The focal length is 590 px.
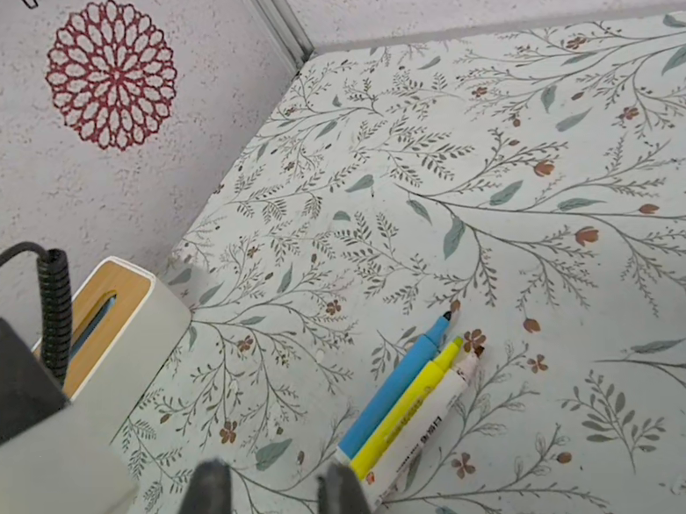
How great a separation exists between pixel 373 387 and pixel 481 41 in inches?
14.66

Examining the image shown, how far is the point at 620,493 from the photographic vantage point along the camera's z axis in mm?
344

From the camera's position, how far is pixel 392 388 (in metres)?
0.427

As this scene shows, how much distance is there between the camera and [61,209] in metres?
0.654

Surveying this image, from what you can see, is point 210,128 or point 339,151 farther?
point 210,128

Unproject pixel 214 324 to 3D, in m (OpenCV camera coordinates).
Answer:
(-0.127, 0.059, 0.577)

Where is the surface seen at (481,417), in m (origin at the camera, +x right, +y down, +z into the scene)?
(0.084, 0.091, 0.402)

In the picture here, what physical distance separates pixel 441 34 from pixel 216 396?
47.1 centimetres

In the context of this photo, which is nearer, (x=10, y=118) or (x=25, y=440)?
(x=25, y=440)

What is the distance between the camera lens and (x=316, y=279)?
1.791 ft

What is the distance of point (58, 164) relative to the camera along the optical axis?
0.642m

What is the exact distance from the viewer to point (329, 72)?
75.1 centimetres

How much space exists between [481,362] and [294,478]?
15.1 centimetres

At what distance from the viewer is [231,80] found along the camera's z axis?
797 mm

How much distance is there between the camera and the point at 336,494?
87mm

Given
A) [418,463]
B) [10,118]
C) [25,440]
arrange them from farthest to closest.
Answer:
[10,118]
[418,463]
[25,440]

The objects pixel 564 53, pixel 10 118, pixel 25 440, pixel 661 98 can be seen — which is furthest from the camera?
pixel 10 118

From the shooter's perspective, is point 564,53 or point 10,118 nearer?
point 564,53

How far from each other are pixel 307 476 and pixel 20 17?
0.521m

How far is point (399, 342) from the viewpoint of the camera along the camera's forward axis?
46.3 cm

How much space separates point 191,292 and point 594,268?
1.267ft

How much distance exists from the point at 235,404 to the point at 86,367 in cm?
14.7

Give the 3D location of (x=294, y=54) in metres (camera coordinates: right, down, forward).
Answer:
(-0.075, -0.287, 0.856)
